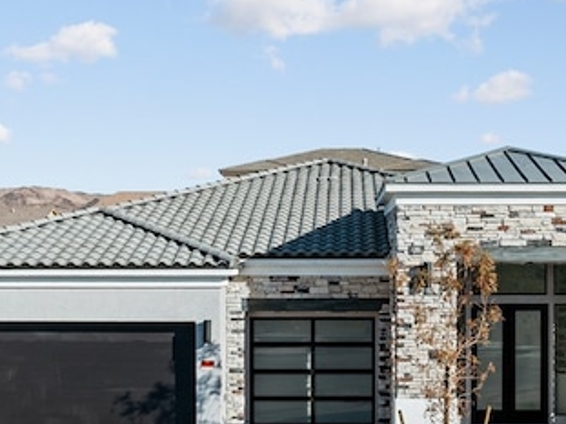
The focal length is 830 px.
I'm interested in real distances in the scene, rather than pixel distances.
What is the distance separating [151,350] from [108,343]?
3.21ft

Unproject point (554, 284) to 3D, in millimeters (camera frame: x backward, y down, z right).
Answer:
(-17945, 1602, 5958)

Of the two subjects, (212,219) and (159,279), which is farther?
(212,219)

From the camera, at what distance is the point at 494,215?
53.6 feet

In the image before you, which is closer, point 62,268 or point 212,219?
point 62,268

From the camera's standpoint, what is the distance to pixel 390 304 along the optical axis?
711 inches

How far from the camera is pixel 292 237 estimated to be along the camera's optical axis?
19.9 m

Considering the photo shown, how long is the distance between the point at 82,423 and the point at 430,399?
7.72m

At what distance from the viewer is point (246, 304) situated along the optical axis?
1871 centimetres

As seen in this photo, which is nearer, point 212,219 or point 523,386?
point 523,386

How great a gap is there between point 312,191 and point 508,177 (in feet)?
26.2

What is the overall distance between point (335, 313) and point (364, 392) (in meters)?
2.01

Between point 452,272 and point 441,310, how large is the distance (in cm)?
93

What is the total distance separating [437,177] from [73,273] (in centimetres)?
805

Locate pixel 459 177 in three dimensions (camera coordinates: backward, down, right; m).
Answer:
(-16.60, -0.69, 3.56)

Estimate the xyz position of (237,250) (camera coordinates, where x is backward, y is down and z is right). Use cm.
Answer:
(-1927, 89, -104)

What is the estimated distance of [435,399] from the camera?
1560cm

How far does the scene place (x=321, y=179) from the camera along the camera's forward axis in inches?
973

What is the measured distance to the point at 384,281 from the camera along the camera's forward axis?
1859 centimetres

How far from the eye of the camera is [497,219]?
16.3 m

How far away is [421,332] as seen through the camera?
53.2ft
